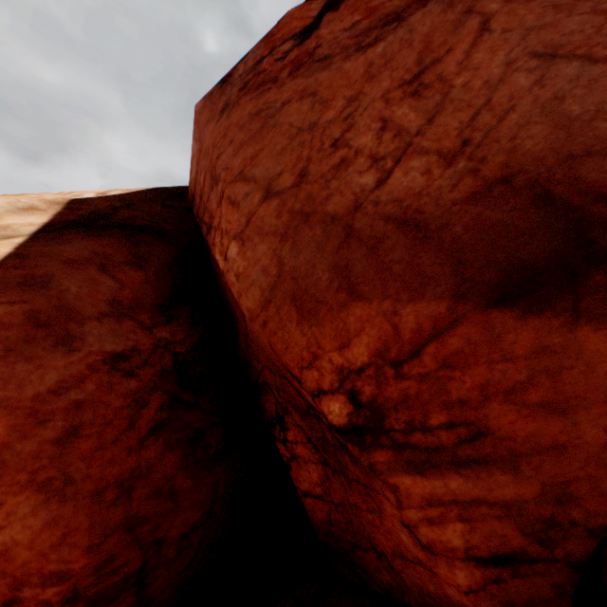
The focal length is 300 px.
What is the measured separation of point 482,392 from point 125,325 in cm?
530

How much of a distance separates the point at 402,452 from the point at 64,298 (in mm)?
5367

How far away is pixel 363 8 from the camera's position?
4.88 m

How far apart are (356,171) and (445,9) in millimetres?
2466

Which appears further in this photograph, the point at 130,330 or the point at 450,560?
the point at 130,330

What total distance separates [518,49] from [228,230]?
14.0 feet

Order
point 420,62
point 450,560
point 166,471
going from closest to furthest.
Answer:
point 450,560 → point 420,62 → point 166,471

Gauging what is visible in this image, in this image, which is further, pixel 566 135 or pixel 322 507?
pixel 322 507

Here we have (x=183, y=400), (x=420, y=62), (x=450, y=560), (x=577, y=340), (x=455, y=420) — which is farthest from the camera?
(x=183, y=400)

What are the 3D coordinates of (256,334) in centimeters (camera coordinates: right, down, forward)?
(-86, 56, 554)

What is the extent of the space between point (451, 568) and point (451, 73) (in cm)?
593

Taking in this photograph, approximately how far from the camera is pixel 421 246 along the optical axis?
11.3 feet

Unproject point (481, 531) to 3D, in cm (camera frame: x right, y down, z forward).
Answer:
(198, 253, 337)

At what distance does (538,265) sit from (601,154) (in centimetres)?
109

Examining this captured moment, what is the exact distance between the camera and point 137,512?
15.6ft

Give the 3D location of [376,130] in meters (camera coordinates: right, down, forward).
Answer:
(1.00, -2.38, 4.17)

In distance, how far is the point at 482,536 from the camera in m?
3.38

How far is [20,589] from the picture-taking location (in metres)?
3.98

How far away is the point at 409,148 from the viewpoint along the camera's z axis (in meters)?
3.76

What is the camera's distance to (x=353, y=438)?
4.05m

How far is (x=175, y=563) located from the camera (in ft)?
17.5

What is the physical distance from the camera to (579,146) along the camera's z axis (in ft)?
9.22

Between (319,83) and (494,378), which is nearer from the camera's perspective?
(494,378)
